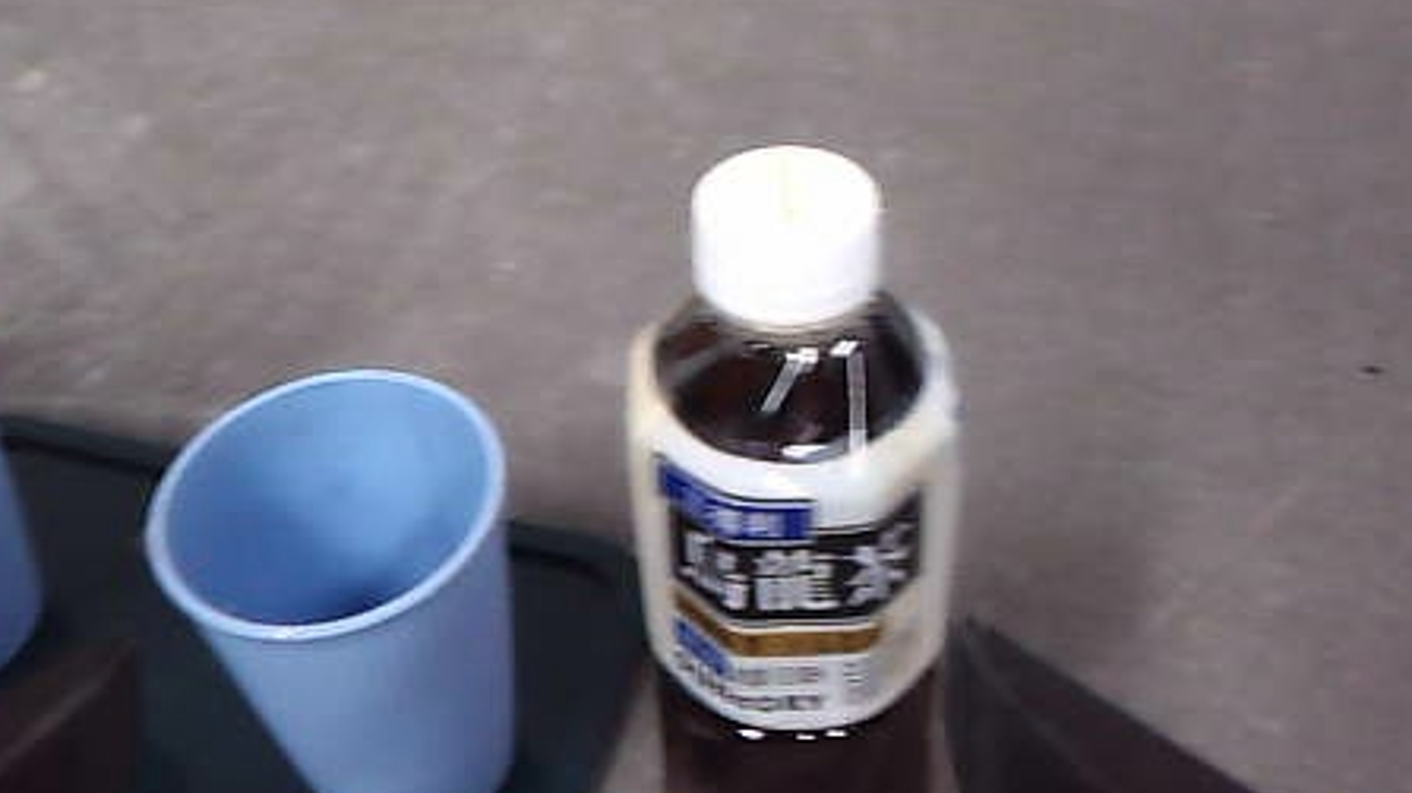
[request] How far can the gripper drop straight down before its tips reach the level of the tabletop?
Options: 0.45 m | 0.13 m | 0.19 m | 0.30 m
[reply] 0.19 m
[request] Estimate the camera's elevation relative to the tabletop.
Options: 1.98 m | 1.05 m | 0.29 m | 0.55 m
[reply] 0.29 m
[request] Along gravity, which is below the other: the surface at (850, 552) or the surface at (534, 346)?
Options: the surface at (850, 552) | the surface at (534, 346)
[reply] the surface at (534, 346)
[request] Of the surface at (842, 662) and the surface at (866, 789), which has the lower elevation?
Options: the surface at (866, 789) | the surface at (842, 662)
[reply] the surface at (866, 789)
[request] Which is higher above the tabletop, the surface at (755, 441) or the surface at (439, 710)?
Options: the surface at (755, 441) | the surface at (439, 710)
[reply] the surface at (755, 441)
